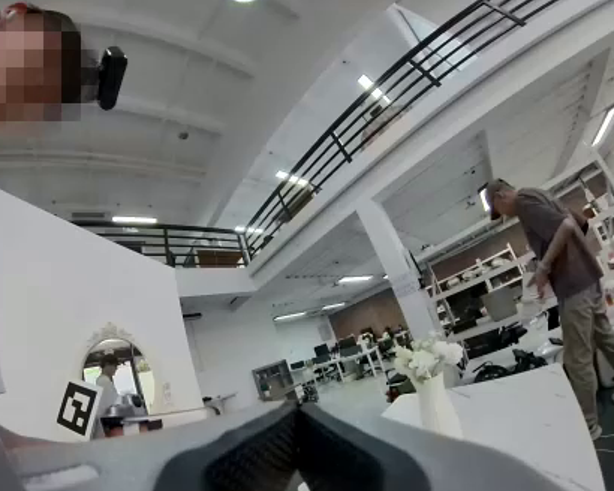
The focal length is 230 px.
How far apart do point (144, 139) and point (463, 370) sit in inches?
263.24

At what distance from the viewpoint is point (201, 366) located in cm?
350.1

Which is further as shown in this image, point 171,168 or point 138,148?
point 171,168

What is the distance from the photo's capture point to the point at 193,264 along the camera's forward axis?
12.317ft

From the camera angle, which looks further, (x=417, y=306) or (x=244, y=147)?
(x=244, y=147)

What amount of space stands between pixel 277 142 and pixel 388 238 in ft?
14.621

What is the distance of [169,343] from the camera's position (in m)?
1.303

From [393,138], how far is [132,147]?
16.949 ft

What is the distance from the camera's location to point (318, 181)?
11.276 feet

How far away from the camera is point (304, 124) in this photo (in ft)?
17.719

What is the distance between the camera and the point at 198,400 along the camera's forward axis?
1.207 m

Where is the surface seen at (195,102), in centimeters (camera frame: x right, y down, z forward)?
(-221.0, -303.3, 415.4)

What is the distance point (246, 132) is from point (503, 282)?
23.106ft

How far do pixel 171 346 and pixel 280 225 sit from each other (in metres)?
2.865

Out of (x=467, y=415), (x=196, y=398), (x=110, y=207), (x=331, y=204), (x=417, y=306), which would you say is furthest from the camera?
(x=110, y=207)

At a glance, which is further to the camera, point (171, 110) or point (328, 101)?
point (328, 101)

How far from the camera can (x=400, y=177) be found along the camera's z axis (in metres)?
2.251

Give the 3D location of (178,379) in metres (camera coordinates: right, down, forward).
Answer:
(-0.865, 0.869, 1.205)

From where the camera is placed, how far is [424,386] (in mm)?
406

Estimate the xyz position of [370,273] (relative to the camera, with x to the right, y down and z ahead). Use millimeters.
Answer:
(1491, 618, 5186)

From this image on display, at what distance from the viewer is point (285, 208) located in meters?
3.591

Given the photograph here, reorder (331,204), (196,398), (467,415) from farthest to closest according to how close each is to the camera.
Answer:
1. (331,204)
2. (196,398)
3. (467,415)

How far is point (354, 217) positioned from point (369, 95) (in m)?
1.602
